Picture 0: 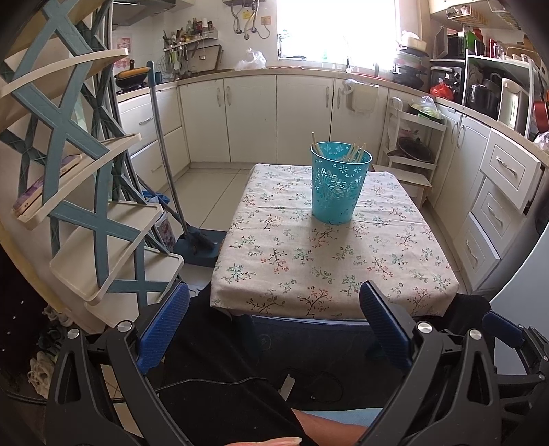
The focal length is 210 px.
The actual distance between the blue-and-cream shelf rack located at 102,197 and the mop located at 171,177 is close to 43.0 centimetres.
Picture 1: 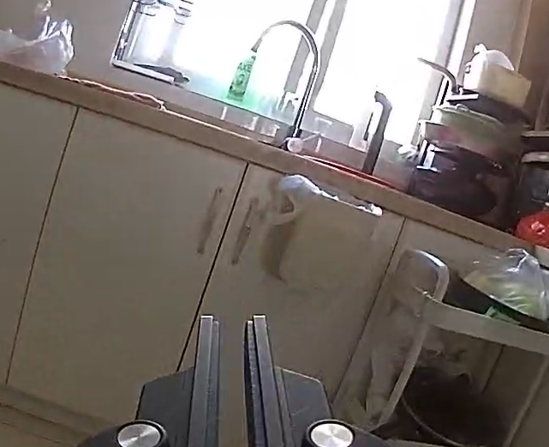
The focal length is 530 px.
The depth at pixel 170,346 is 113.4 centimetres.
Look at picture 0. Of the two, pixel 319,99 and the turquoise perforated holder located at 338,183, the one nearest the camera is the turquoise perforated holder located at 338,183.
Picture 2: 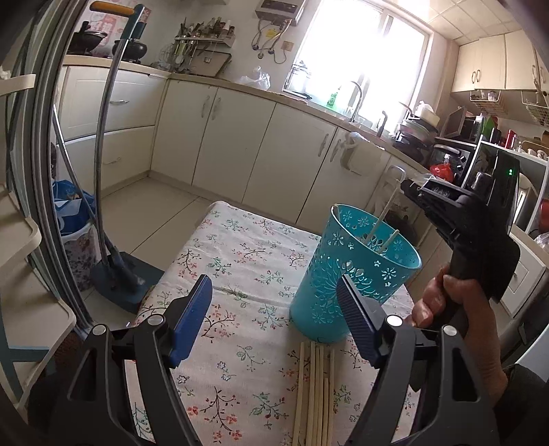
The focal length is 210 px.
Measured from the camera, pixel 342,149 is 113.1 centimetres away.
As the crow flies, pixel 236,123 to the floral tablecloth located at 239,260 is 104.4 centimetres.
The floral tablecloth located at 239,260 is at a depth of 35.0 centimetres.
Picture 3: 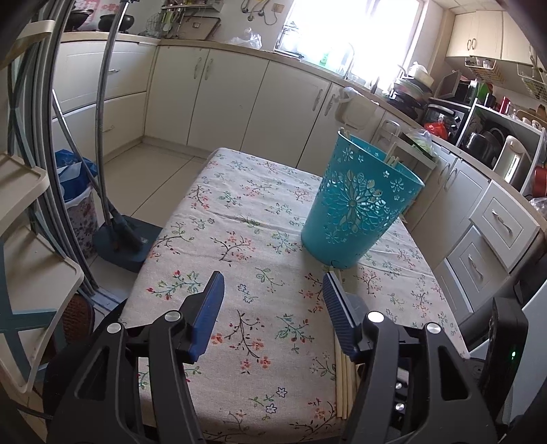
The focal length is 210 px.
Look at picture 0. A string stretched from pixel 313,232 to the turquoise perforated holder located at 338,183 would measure 12.0 centimetres.
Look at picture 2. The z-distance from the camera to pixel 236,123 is 114.7 centimetres.
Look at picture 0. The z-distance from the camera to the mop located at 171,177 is 64.8 centimetres.
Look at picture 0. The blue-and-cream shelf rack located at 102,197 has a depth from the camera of 24.2 centimetres.
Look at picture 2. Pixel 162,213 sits 109.9 centimetres from the camera.
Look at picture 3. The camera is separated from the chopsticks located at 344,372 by 16.0 centimetres.
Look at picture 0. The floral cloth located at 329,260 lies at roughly 39.5 centimetres from the camera.
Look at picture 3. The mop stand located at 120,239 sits 55.6 centimetres from the camera.
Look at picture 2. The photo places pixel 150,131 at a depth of 115.2 centimetres.
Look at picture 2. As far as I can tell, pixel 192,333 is 8.0 centimetres from the camera.
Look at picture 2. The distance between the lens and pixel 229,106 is 110.5 centimetres.
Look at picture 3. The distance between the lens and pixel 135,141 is 118.5 centimetres.
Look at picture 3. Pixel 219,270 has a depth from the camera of 21.9 centimetres.
